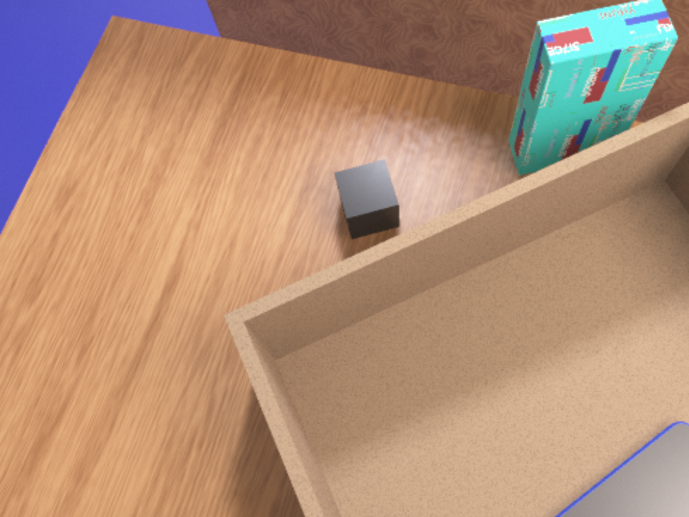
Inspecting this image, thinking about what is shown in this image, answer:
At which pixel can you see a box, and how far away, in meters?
(587, 79), 0.508 meters

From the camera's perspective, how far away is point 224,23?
100.3 cm

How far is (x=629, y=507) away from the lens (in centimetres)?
50.9

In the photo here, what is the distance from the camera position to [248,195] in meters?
0.652

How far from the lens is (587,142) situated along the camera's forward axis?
1.955 ft

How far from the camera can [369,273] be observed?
0.500 metres

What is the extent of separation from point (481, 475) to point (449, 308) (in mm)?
140

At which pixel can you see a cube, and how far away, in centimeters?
(367,198), 58.7 centimeters

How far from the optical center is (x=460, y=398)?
0.559m

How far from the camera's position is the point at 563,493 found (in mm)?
524

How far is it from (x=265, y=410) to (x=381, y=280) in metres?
0.138

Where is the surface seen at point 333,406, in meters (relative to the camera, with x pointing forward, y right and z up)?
(0.567, -0.009, -0.124)

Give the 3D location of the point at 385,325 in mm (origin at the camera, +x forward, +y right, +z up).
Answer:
(588, 36, -58)

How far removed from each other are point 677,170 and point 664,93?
314 mm

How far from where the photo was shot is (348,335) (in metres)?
0.588
